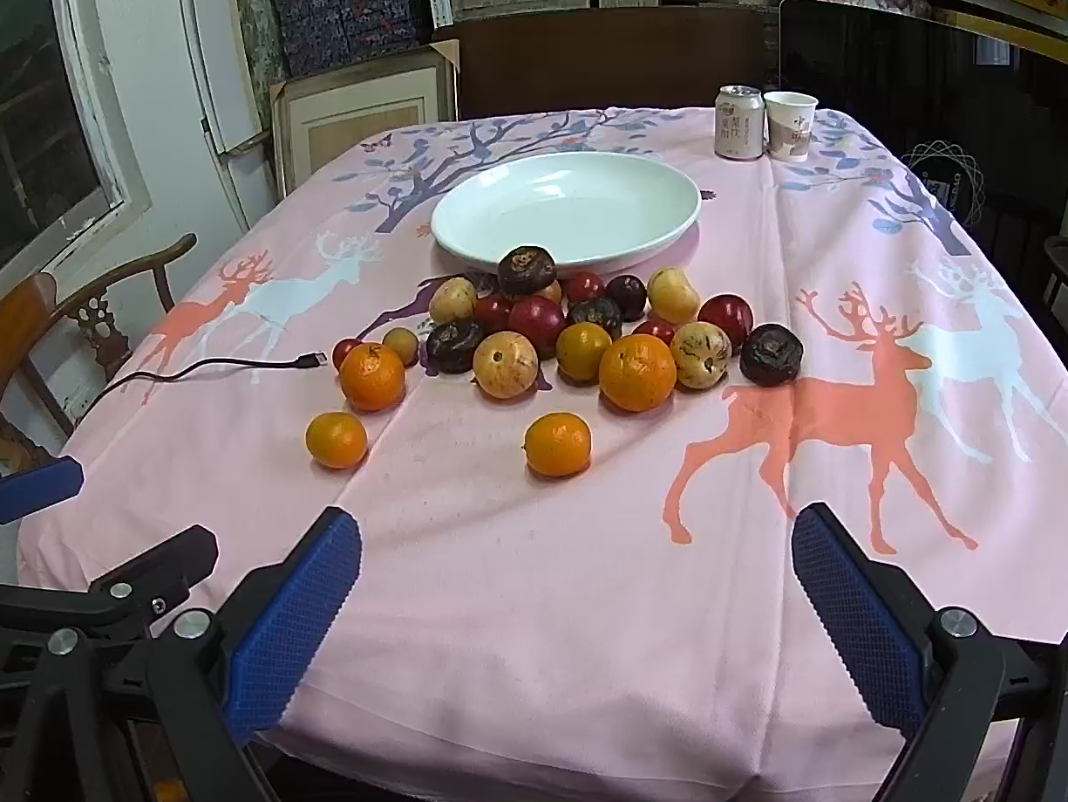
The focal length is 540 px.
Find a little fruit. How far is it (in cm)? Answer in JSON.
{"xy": [505, 359], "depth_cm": 33.7}
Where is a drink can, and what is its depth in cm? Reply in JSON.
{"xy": [738, 104], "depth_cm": 59.8}
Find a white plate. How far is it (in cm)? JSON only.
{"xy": [597, 210], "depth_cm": 53.3}
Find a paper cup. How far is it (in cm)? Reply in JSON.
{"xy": [791, 112], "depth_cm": 58.9}
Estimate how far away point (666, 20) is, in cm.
117.2
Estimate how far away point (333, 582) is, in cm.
9.7
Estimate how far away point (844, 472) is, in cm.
27.6
